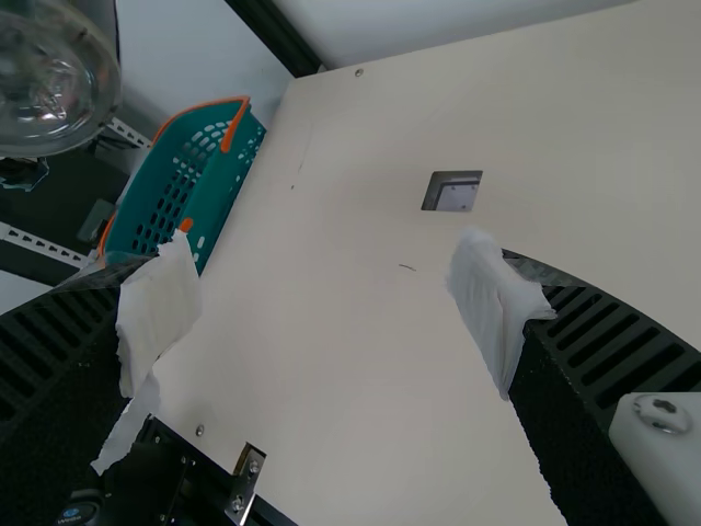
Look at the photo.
The depth at pixel (185, 121) is 88.4 cm.
The depth at pixel (622, 345) is 7.0 cm.
The depth at pixel (343, 225) is 55.0 cm.
